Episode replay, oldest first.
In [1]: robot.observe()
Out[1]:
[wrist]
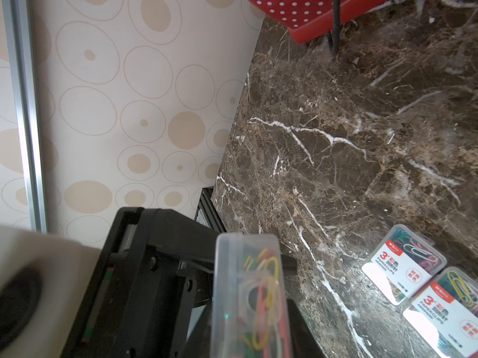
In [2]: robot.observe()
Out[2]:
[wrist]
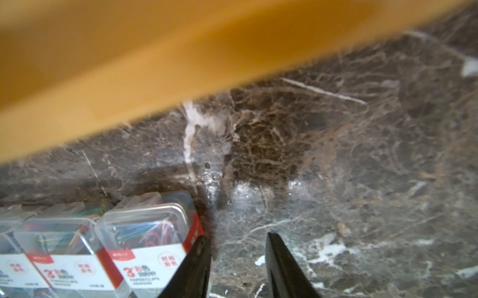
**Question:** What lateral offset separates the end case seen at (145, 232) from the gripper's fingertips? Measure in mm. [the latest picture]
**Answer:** left by 52 mm

